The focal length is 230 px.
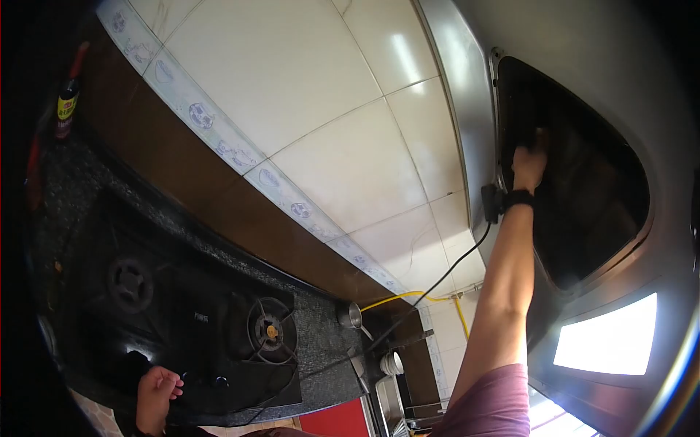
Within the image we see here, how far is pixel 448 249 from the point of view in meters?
0.85

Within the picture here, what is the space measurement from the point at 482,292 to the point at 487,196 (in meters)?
0.17

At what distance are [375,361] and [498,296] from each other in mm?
1306

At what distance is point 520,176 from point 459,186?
0.24 m

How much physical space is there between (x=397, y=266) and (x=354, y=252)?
23.3 centimetres

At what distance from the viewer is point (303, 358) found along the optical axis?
28.94 inches

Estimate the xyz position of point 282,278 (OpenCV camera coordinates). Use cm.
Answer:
(-34.9, 23.4, 85.1)

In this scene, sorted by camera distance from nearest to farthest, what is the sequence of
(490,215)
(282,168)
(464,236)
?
(490,215)
(282,168)
(464,236)

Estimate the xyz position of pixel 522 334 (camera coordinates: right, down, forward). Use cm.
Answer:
(20.2, 14.7, 21.3)

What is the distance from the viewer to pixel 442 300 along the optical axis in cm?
145.4

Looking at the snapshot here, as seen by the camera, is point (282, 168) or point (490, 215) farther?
point (282, 168)

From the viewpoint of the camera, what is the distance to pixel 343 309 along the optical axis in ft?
3.72

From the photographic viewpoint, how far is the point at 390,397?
4.410 feet

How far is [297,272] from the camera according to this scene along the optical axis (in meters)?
0.90

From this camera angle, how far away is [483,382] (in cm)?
18.3

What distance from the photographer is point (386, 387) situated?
1.39 meters

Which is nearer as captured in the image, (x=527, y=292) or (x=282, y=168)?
(x=527, y=292)

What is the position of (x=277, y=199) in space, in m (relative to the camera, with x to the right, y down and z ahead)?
(-0.211, -0.052, 0.499)

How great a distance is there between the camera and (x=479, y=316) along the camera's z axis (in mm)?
281

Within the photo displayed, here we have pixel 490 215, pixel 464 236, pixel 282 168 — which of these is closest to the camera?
pixel 490 215

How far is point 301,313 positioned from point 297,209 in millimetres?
544

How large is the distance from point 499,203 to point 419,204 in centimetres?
27.2

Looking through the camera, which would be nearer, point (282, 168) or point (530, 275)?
point (530, 275)
